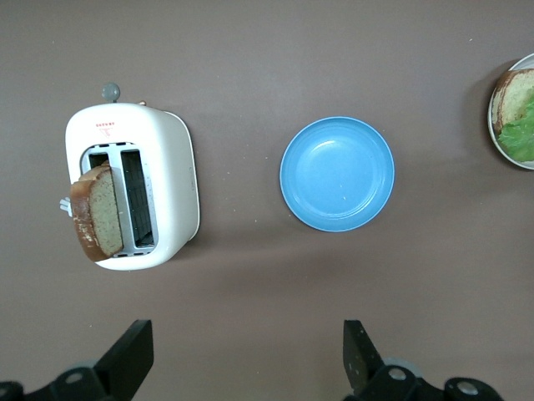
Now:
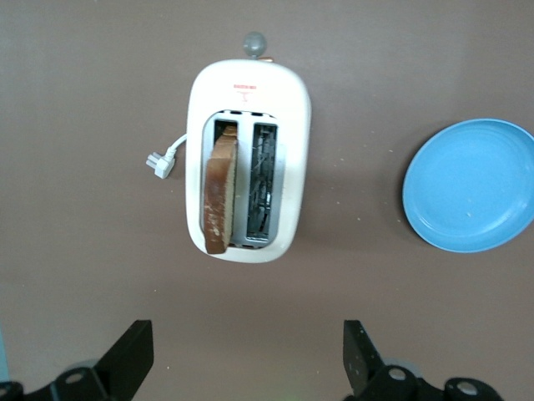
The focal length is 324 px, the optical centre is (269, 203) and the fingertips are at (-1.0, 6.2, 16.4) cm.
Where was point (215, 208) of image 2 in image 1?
[82, 218]
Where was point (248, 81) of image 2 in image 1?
[107, 119]
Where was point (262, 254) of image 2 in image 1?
[151, 257]
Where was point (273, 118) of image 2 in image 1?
[133, 144]
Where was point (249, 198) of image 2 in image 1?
[133, 213]
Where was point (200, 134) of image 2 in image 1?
[79, 167]
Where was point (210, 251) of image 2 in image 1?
[93, 258]
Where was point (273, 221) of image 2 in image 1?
[154, 228]
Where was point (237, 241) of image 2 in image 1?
[128, 251]
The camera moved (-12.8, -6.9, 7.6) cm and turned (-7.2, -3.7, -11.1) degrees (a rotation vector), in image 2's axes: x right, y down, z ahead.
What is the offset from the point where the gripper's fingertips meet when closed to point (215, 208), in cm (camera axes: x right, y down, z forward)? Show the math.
In image 1: (82, 218)
Lens distortion: small
With the camera's turn undone = (82, 218) rotated by (7.2, 3.7, 11.1) degrees = (112, 144)
Parallax in x = 112 - 215 = -103 px
Pixels from centre = 112 - 269 = -157 px
Depth = (focal length * move right - pixels from centre * move ahead) / parallax = (324 * (-12.8) - (-157) * 7.6) / (-103) = (-4147.2 - (-1193.2)) / (-103) = -2954 / (-103) = 28.7 cm
Right of the camera = (x - centre x) * depth / focal length = (215 - 269) * 28.7 / 324 = -4.8 cm
Down from the camera = (y - centre y) * depth / focal length = (208 - 203) * 28.7 / 324 = 0.4 cm
From the fingertips = (right, down, depth) - fingertips = (-4.8, 0.4, 28.7) - (-1.0, 6.2, 16.4) = (-3.8, -5.8, 12.3) cm
Between the fingers? no
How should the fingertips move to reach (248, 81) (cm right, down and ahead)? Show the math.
In image 1: (107, 119)
Lens distortion: small
With the camera's turn undone = (107, 119) rotated by (7.2, 3.7, 11.1) degrees = (149, 48)
Parallax in x = 149 - 248 = -99 px
Pixels from centre = 149 - 269 = -120 px
Depth = (focal length * move right - pixels from centre * move ahead) / parallax = (324 * (-12.8) - (-120) * 7.6) / (-99) = (-4147.2 - (-912)) / (-99) = -3235.2 / (-99) = 32.7 cm
Right of the camera = (x - centre x) * depth / focal length = (248 - 269) * 32.7 / 324 = -2.1 cm
Down from the camera = (y - centre y) * depth / focal length = (81 - 203) * 32.7 / 324 = -12.3 cm
From the fingertips = (right, down, depth) - fingertips = (-2.1, -12.3, 32.7) - (-1.0, 6.2, 16.4) = (-1.1, -18.5, 16.3) cm
Between the fingers? no
